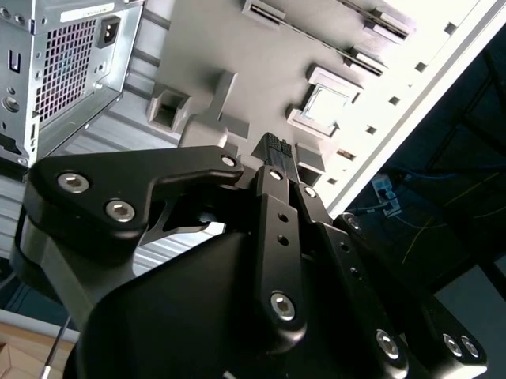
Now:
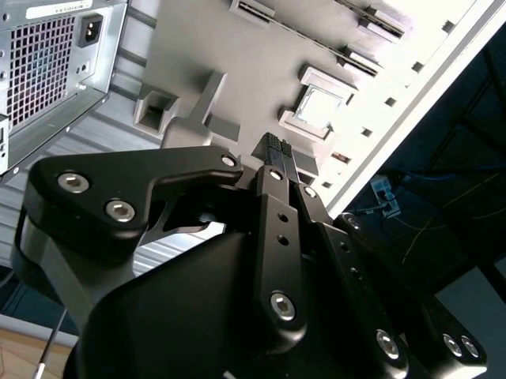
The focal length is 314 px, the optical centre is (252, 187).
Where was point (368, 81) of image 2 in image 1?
[373, 81]
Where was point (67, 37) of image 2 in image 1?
[88, 38]
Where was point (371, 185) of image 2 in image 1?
[373, 184]
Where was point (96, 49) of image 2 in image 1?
[112, 49]
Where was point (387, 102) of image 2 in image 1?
[391, 101]
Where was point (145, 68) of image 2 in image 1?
[159, 68]
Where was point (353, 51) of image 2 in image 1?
[359, 52]
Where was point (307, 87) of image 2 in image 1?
[314, 86]
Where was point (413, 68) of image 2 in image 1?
[416, 68]
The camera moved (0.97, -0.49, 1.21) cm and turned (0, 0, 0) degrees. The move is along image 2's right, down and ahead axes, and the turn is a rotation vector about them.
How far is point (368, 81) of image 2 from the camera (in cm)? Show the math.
Same point in image 1: (373, 81)
Lens distortion: small
Corrected for the turn = (373, 81) rotated by (0, 0, 0) degrees = (373, 81)
Parallax in x = 373 - 368 = 5 px, too small to triangulate
Depth ≈ 31.3 cm
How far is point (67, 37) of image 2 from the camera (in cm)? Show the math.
Same point in image 1: (88, 38)
Lens distortion: small
Corrected for the turn = (88, 38) rotated by (0, 0, 0) degrees = (88, 38)
Parallax in x = 88 - 67 = 21 px
Pixels from centre = 88 - 252 = -164 px
Depth = (focal length * move right - pixels from centre * move ahead) / parallax = (314 * 0.97 - (-164) * 1.21) / 21 = (304.58 - (-198.44)) / 21 = 503.02 / 21 = 24.0 cm
